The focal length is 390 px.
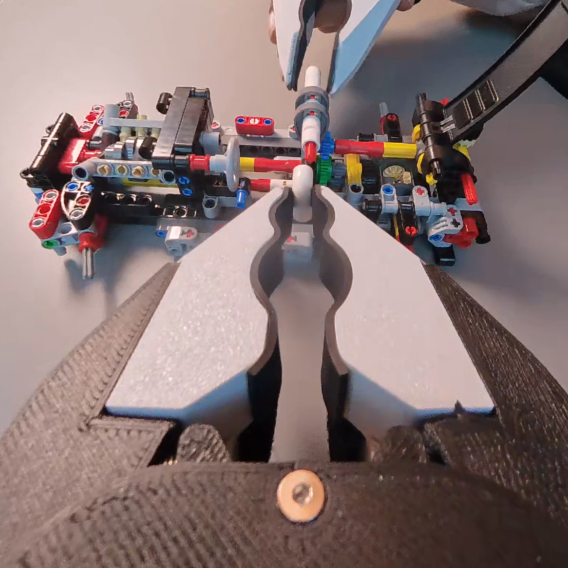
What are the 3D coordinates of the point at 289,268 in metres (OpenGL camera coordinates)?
(0.003, 0.010, -0.199)

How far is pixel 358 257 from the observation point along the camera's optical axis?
0.097 meters

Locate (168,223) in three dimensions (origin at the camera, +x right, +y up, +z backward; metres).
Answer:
(-0.057, 0.032, -0.196)

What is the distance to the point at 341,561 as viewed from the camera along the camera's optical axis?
50mm

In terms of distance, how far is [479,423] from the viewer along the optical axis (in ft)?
0.214

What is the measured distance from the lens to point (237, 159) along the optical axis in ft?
0.553

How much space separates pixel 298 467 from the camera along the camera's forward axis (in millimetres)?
57

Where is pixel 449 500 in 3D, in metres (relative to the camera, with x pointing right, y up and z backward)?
(0.021, -0.027, -0.054)

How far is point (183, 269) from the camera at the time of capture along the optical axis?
96 millimetres

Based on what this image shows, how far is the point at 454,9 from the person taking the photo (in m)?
0.321

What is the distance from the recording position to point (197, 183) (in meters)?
0.176

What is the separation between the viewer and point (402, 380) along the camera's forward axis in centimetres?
7.1
